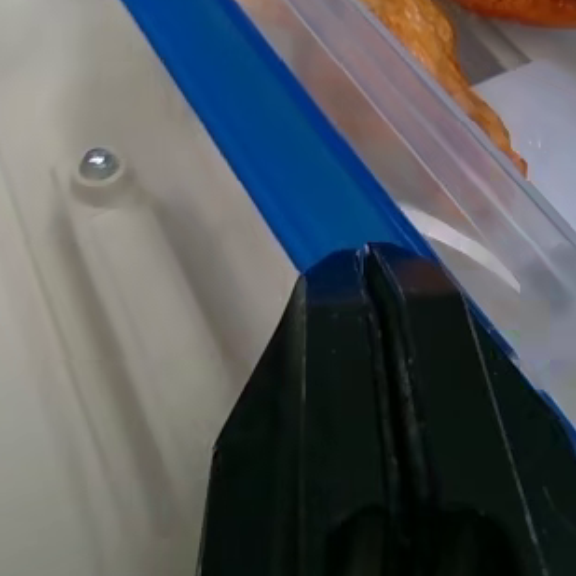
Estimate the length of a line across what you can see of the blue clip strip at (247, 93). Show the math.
Actual span ≈ 1.8 cm
Opposite edges: (206, 126), (284, 65)
Apparent span = sqrt((284 - 206)^2 + (126 - 65)^2) = 99 px
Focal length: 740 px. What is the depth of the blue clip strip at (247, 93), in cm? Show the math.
Distance = focal length * actual span / apparent span = 740 * 1.8 / 99 = 13.5 cm
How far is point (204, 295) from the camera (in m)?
0.177
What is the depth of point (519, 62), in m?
0.210
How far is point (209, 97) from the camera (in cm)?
13.3
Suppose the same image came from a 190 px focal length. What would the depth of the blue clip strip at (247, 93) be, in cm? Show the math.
Distance = focal length * actual span / apparent span = 190 * 1.8 / 99 = 3.5 cm
